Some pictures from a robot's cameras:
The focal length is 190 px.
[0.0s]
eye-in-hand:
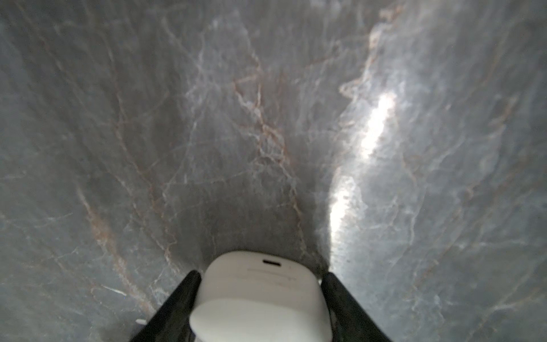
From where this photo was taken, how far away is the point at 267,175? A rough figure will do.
Around 7 cm.
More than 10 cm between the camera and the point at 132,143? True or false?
False.
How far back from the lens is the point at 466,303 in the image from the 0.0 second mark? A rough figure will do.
Around 10 cm.
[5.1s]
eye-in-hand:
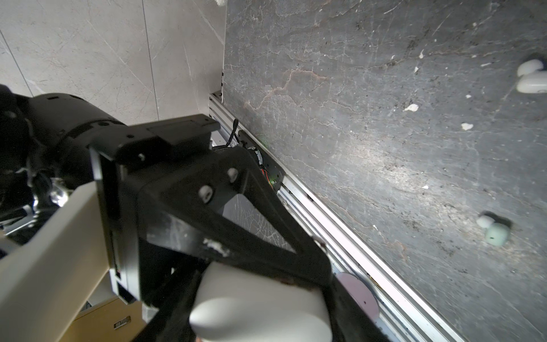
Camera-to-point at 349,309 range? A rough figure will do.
Around 7 cm.
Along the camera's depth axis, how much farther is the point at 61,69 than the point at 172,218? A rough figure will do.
Around 37 cm.
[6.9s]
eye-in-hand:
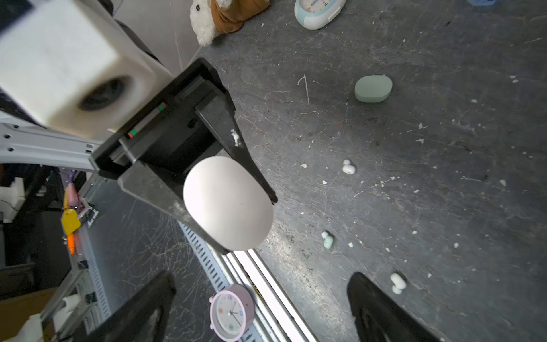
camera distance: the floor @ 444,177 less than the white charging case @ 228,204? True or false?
False.
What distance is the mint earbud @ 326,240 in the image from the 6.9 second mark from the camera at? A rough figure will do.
Around 34 cm.
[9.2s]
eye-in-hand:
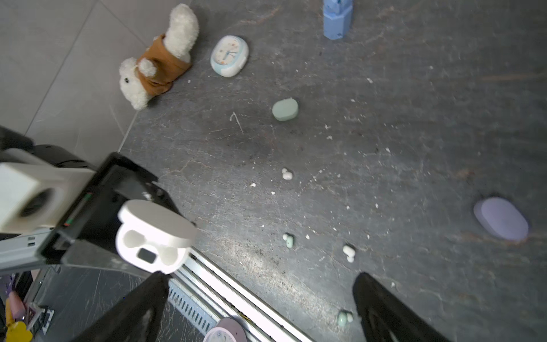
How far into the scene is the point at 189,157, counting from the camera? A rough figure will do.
Around 53 cm.
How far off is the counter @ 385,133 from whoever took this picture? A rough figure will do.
Around 38 cm.
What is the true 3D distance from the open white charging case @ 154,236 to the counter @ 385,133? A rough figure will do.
Around 42 cm.
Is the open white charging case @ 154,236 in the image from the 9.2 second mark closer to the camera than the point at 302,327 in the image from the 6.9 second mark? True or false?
True.
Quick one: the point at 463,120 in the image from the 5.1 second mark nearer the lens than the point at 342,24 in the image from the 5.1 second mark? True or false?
True.
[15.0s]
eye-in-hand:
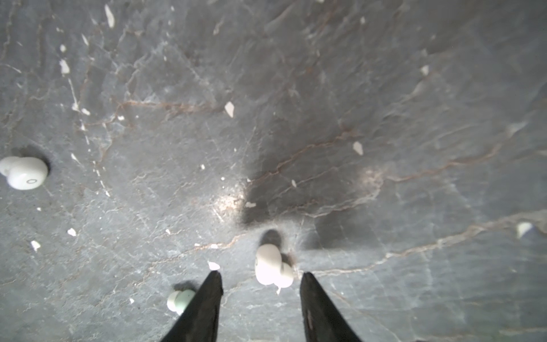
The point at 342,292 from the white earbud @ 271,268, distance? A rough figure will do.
Around 5 cm.
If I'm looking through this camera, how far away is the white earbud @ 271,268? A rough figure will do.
Around 11 cm.
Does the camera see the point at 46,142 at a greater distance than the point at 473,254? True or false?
True.
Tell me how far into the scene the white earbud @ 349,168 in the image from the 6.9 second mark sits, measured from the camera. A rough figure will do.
Around 35 cm.
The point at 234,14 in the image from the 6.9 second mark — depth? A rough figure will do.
Around 48 cm.
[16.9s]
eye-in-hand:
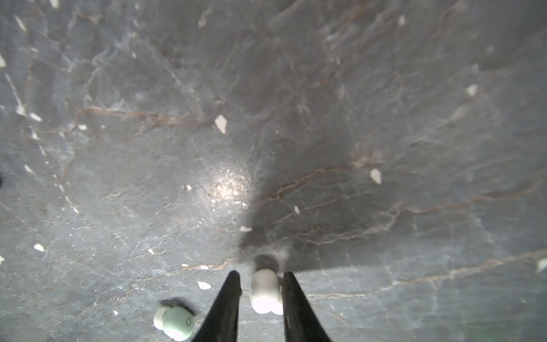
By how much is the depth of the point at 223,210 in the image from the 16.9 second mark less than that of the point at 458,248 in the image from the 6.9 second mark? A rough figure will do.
19 cm.
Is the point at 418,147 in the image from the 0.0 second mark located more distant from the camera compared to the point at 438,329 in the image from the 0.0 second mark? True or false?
False.
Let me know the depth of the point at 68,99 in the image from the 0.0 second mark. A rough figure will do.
Around 7 cm.
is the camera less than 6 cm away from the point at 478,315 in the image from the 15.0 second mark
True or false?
False.
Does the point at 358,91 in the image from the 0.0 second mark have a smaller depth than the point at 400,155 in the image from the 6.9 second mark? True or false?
True.
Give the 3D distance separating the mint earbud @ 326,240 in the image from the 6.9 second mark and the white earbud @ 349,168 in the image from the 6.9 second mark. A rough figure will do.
Around 13 cm.
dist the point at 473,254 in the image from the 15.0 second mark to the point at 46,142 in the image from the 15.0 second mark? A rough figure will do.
Around 24 cm.
